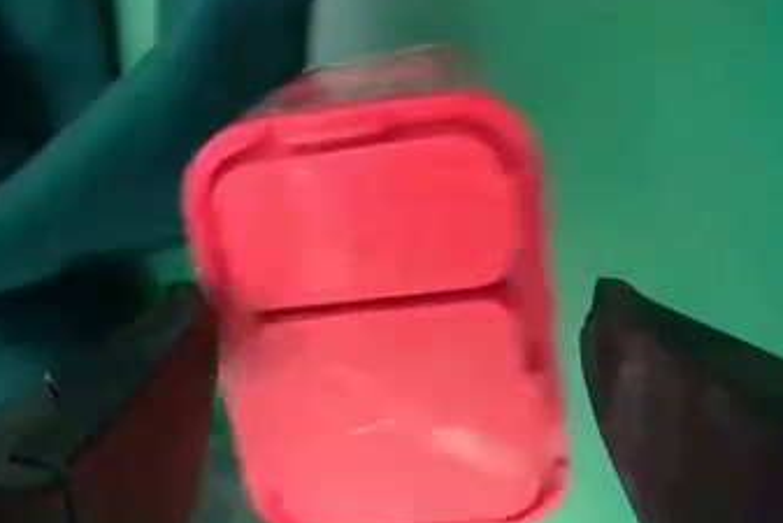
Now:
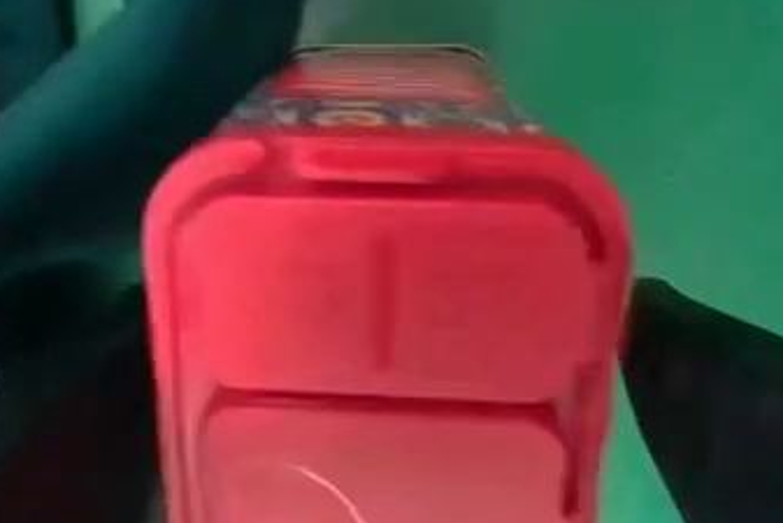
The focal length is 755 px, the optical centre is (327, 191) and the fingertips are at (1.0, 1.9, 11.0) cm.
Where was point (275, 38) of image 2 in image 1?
[283, 60]
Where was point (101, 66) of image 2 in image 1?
[137, 89]
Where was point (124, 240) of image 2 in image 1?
[161, 228]
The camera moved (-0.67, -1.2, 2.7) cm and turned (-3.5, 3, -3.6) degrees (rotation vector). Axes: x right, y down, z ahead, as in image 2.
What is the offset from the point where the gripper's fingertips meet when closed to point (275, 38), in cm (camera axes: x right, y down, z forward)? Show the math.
In image 1: (283, 60)
Lens distortion: small
Corrected for the turn = (283, 60) rotated by (3.5, -3, 3.6) degrees = (252, 7)
Parallax in y = 7 - 38 = -31 px
Pixels from centre = 7 - 191 = -184 px
Depth = (focal length · move down - pixels from centre · move ahead) / parallax = (755 · (-1.2) - (-184) · 2.7) / (-31) = (-906 - (-496.8)) / (-31) = -409.2 / (-31) = 13.2 cm
Right of the camera = (x - centre x) · depth / focal length = (275 - 327) · 13.2 / 755 = -0.9 cm
Down from the camera = (y - centre y) · depth / focal length = (38 - 191) · 13.2 / 755 = -2.7 cm
Offset = (right, down, depth) - fingertips = (-0.9, -2.7, 13.2) - (1.0, 1.9, 11.0) = (-1.9, -4.6, 2.2) cm
Would closing now pinch that exact spot? no
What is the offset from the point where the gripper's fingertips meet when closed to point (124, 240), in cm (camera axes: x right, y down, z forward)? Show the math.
In image 1: (161, 228)
Lens distortion: small
Corrected for the turn = (161, 228) rotated by (3.5, -3, 3.6) degrees = (119, 170)
Parallax in y = 170 - 240 = -70 px
Pixels from centre = 170 - 191 = -21 px
Depth = (focal length · move down - pixels from centre · move ahead) / parallax = (755 · (-1.2) - (-21) · 2.7) / (-70) = (-906 - (-56.7)) / (-70) = -849.3 / (-70) = 12.1 cm
Right of the camera = (x - centre x) · depth / focal length = (124 - 327) · 12.1 / 755 = -3.3 cm
Down from the camera = (y - centre y) · depth / focal length = (240 - 191) · 12.1 / 755 = 0.8 cm
Offset = (right, down, depth) - fingertips = (-3.3, 0.8, 12.1) - (1.0, 1.9, 11.0) = (-4.3, -1.1, 1.1) cm
Would closing now pinch that exact spot? maybe
